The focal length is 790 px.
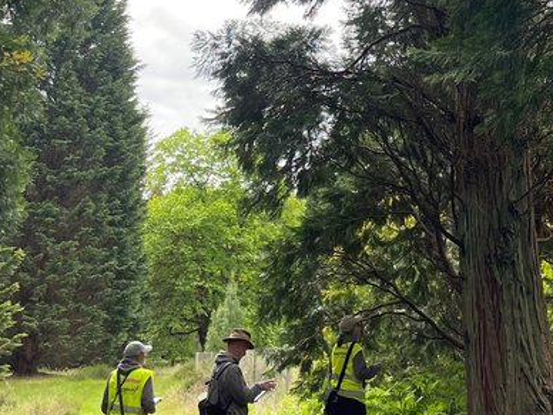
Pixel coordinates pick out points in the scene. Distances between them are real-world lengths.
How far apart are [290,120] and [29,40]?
302 centimetres

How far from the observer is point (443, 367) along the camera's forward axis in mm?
9274

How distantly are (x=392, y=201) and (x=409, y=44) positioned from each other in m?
1.75

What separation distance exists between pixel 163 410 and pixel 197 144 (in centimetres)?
2066

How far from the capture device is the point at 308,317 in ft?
29.7

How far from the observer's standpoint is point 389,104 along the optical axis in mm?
7923

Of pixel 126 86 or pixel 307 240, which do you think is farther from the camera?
pixel 126 86

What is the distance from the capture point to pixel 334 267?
9.06 meters

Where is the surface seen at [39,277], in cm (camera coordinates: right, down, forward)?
(-849, 248, 3024)

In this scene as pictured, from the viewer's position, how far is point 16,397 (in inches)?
920

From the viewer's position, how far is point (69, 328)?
3016 centimetres

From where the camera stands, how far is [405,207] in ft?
28.8

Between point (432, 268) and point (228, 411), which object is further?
point (432, 268)

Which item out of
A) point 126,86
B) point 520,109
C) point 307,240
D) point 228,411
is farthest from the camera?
point 126,86

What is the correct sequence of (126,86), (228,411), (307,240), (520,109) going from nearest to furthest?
(520,109) < (228,411) < (307,240) < (126,86)

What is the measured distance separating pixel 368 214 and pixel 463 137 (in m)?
1.45

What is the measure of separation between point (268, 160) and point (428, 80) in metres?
2.56

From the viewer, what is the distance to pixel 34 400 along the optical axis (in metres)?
21.9

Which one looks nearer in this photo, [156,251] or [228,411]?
[228,411]

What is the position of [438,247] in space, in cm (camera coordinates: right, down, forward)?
(178, 44, 865)

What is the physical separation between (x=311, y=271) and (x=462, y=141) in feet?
7.29

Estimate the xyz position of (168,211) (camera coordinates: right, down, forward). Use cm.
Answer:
(-477, 15, 3672)

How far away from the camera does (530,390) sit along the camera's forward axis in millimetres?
7317
